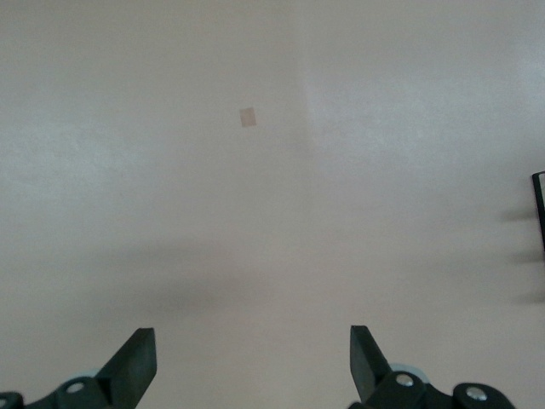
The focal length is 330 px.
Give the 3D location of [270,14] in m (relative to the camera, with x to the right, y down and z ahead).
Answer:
(-0.008, -0.315, 0.533)

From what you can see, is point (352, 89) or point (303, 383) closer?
point (352, 89)

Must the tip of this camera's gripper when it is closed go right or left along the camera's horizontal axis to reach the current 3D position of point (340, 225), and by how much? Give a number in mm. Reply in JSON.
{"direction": "right", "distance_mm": 121}

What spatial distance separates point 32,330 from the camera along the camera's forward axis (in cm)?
58.1

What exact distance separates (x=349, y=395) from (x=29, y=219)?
641 mm

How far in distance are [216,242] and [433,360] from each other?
0.44 metres

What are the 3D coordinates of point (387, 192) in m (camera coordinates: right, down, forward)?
(0.188, -0.027, 0.555)

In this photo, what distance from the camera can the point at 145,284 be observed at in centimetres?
57.2

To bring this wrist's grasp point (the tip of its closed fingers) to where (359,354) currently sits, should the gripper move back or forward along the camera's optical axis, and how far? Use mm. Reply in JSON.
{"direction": "back", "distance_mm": 32}

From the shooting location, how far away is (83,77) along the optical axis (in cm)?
54.3

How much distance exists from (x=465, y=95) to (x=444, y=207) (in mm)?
187

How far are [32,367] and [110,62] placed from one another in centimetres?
55.2

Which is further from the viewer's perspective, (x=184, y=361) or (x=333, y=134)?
(x=184, y=361)

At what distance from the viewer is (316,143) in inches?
21.64

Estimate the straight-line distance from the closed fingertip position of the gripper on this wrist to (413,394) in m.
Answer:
0.09

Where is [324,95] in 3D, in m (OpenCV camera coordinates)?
(0.082, -0.186, 0.543)

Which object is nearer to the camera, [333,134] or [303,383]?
[333,134]

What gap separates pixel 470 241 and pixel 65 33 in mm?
761

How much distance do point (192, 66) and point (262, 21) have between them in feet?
0.44

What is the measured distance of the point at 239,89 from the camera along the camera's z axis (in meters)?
0.54

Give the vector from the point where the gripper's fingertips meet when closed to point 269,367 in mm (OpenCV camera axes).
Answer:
(0, 221, 419)

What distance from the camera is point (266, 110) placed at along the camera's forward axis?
0.55 meters

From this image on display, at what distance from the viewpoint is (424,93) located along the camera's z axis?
54.1 centimetres

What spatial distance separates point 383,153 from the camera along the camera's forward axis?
550 millimetres

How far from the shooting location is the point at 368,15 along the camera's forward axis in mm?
532
